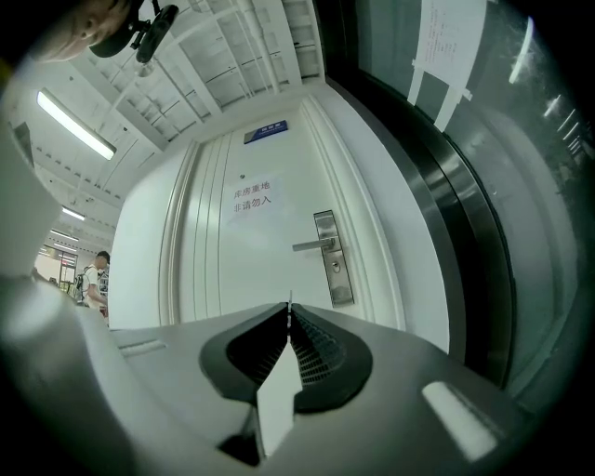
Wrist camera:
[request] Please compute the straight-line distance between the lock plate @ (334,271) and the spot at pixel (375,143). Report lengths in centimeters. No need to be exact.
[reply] 58
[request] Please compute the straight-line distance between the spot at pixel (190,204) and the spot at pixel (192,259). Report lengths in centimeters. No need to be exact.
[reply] 35
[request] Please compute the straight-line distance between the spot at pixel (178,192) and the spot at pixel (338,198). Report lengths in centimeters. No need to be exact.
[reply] 94
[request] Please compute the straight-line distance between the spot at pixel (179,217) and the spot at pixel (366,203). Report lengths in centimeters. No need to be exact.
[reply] 93
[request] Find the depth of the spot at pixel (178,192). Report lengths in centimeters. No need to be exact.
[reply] 71
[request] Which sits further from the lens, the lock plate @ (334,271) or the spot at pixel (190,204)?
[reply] spot at pixel (190,204)
